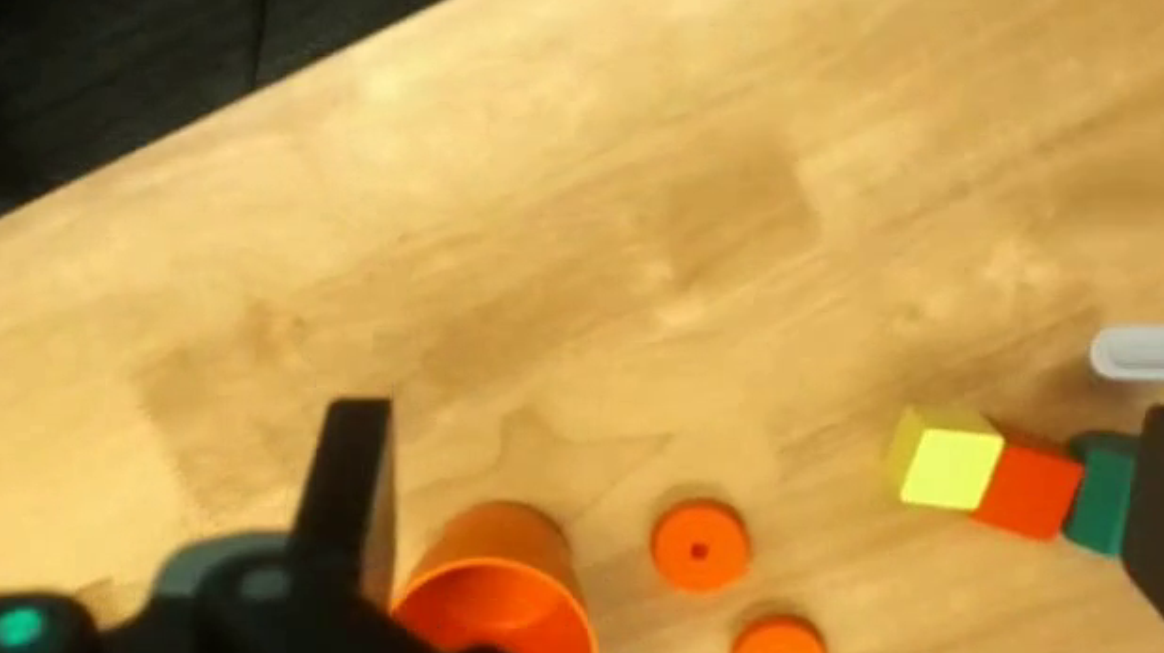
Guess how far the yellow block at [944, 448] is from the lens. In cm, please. ~49.4 cm
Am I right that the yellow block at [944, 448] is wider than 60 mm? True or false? false
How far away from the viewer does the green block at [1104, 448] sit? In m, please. ~0.499 m
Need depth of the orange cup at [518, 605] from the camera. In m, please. ~0.543 m
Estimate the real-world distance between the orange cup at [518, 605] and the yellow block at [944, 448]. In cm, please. ~17.3 cm
